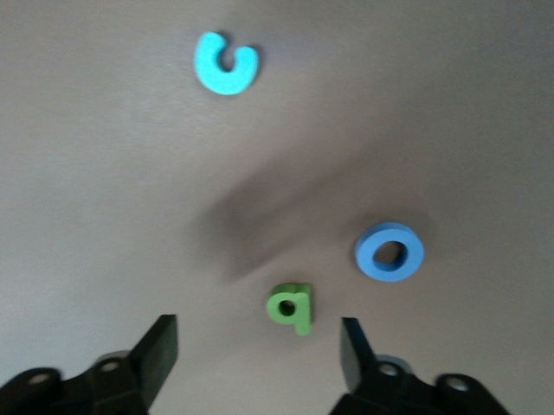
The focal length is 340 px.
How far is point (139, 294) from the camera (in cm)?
20.2
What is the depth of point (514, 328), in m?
0.194
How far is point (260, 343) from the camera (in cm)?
21.4
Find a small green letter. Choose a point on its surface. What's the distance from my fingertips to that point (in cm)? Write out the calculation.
Where the fingertips would meet: pixel (258, 337), depth ≈ 16.4 cm
Small green letter: pixel (289, 303), depth ≈ 19.8 cm
Forward = object depth − fingertip depth = 19.8 − 16.4 = 3.4 cm
Right of the fingertips ≈ 1.6 cm
Down from the fingertips ≈ -0.8 cm
Distance = √(forward² + right² + down²) = √(3.4² + 1.6² + (-0.8)²) = 3.8 cm
